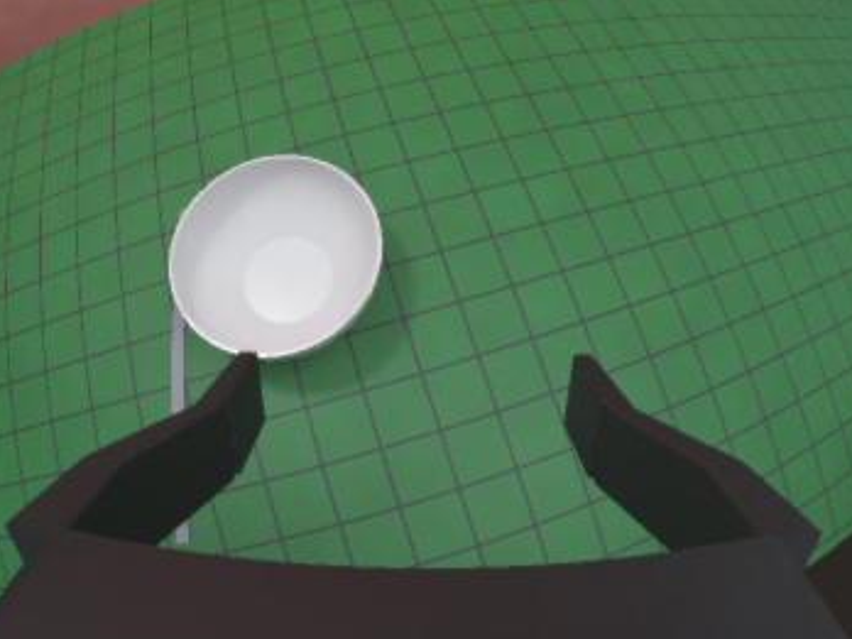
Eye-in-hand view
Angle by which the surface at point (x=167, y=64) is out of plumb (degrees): 90
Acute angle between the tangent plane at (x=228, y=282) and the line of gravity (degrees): 55
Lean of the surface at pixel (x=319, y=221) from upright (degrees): 52
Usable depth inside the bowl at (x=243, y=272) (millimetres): 56
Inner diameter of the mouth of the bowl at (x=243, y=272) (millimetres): 144
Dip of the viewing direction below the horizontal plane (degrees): 73
